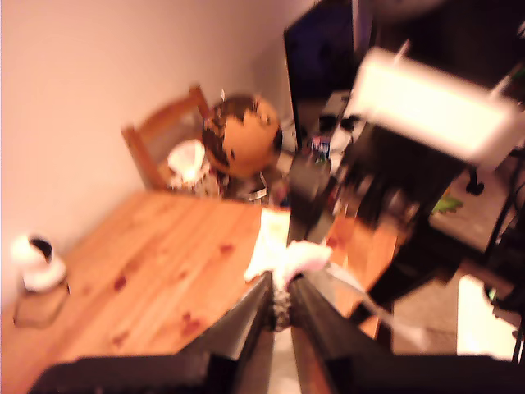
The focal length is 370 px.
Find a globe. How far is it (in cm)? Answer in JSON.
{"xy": [241, 131], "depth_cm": 103.6}
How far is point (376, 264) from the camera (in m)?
0.71
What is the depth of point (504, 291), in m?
0.20
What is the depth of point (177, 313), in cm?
69.8
